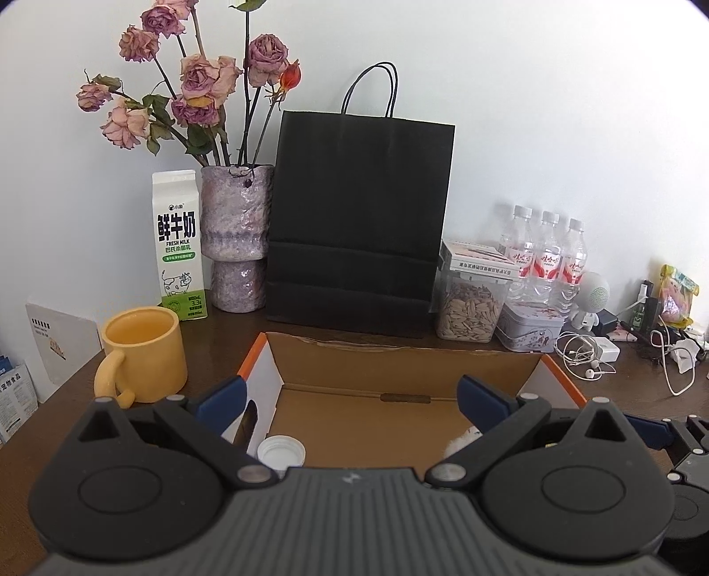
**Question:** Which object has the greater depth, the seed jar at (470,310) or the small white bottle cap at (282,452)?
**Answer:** the seed jar

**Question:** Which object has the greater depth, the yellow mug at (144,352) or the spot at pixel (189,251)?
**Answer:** the spot at pixel (189,251)

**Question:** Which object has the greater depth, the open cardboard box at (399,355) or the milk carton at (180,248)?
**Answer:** the milk carton

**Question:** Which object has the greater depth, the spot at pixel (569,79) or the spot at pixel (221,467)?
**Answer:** the spot at pixel (569,79)

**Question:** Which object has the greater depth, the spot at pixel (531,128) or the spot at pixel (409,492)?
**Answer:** the spot at pixel (531,128)

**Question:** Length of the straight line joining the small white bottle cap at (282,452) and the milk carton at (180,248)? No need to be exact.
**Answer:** about 333 millimeters

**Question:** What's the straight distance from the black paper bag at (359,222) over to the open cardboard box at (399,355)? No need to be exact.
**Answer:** about 210 millimeters

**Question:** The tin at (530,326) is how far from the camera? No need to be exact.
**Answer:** about 471 millimeters

